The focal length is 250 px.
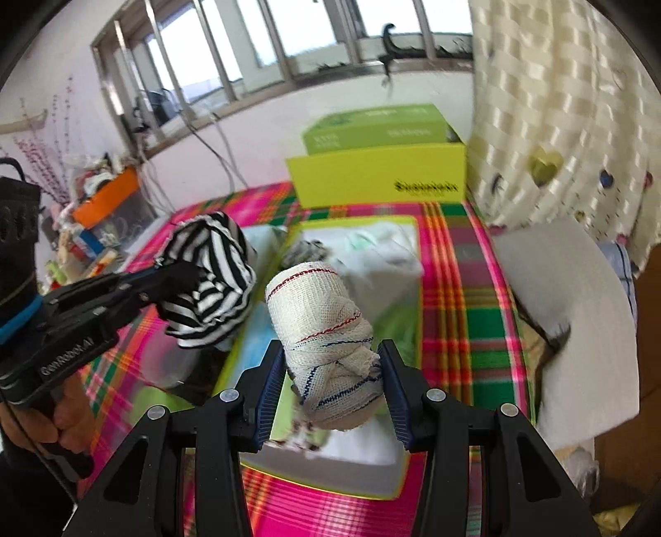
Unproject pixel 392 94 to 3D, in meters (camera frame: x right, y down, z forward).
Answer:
(0.114, -0.340, 0.364)

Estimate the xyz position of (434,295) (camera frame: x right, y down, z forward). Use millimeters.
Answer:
(104, 14, 239)

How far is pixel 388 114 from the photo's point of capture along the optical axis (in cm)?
31.9

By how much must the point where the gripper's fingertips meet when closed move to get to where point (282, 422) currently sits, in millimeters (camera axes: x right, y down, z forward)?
(-33, 60, 22)

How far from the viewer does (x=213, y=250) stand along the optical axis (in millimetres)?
134

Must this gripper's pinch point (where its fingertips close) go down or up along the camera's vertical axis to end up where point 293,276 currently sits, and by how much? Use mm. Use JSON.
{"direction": "up", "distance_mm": 39}

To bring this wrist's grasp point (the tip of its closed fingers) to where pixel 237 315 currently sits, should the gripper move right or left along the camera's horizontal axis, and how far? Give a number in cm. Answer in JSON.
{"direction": "left", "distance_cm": 5.3}

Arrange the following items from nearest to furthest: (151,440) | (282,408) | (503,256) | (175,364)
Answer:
(151,440) → (282,408) → (175,364) → (503,256)

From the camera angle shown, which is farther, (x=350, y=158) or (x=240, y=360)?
(x=350, y=158)

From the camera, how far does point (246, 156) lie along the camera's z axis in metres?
0.522

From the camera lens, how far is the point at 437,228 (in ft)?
1.018

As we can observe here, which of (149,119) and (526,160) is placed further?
(149,119)

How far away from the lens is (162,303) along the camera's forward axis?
133mm

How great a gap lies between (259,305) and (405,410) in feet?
0.627

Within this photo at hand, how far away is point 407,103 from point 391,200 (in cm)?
20.8

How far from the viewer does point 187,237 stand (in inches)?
5.13

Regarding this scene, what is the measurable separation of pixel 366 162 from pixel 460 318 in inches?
9.70

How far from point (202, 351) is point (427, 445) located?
0.203m

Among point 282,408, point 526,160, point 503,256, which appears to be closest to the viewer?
point 282,408

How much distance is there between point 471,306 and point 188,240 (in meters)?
0.242

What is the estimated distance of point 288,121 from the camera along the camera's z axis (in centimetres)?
44.4

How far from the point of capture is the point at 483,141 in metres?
0.297

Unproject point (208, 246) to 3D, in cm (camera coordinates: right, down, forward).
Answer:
(-7.0, -2.0, 13.4)

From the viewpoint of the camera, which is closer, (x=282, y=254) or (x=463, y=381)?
(x=463, y=381)

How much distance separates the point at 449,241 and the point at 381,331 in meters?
0.161

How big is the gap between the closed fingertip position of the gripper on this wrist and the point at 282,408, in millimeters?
69

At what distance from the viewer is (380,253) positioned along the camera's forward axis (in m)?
0.190
